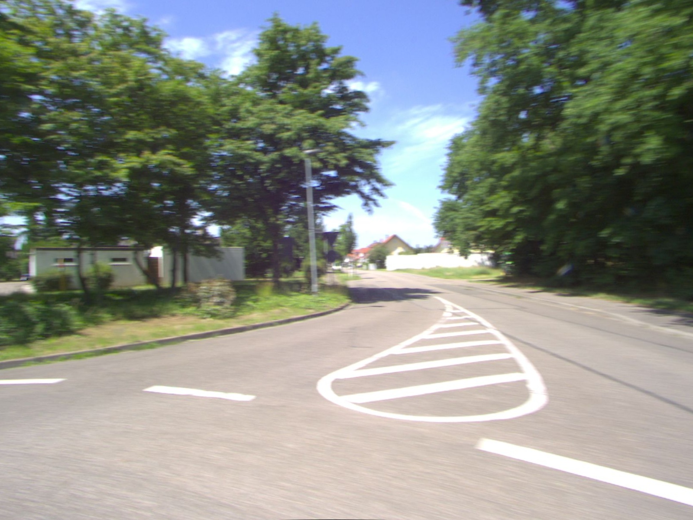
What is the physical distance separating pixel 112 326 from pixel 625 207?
665 inches

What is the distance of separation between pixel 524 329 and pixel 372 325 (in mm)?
3412

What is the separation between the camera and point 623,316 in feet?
37.6

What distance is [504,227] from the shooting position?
21.9m

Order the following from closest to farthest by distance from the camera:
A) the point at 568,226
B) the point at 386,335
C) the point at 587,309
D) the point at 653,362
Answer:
1. the point at 653,362
2. the point at 386,335
3. the point at 587,309
4. the point at 568,226

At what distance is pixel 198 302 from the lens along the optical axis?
1149cm

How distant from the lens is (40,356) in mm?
6948

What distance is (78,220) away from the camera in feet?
44.3

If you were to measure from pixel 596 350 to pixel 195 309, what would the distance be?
9.17 meters

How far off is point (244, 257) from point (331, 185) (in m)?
13.5

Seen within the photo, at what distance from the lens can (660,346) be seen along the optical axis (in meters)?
7.91

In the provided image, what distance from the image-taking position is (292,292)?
636 inches

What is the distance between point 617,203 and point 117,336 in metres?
16.3

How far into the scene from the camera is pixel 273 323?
35.3ft

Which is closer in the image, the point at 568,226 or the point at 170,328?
the point at 170,328

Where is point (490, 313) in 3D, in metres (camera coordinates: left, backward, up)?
(-4.23, -12.73, -1.52)

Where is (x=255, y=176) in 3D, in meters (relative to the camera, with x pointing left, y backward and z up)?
(3.79, -17.58, 3.33)

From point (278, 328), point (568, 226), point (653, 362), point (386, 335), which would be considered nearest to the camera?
point (653, 362)

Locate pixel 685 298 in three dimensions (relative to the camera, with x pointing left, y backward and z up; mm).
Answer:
(-10028, -12942, -1103)

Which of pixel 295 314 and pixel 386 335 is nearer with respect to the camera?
pixel 386 335

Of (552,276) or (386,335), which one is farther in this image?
(552,276)

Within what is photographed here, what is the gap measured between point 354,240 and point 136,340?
103 feet

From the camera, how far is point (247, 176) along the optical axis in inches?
704
